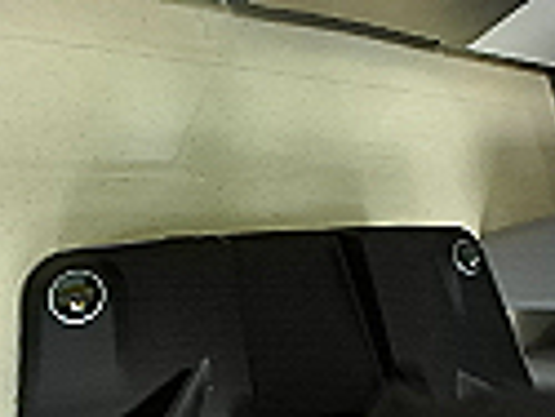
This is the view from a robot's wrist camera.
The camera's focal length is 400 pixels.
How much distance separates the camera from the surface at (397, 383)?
52 cm.
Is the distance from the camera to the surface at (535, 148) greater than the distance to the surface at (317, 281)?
Yes.
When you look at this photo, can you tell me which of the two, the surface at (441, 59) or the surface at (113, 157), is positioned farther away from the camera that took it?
The surface at (441, 59).
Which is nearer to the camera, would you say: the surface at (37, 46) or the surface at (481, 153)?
The surface at (37, 46).
